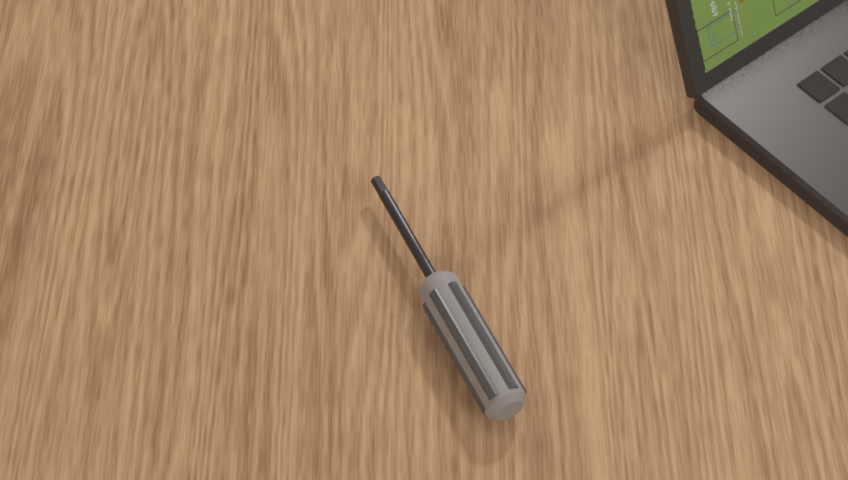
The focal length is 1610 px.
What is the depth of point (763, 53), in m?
0.854
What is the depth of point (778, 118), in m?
0.826
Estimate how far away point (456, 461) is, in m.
0.705
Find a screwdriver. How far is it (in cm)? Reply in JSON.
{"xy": [461, 328], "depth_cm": 72.4}
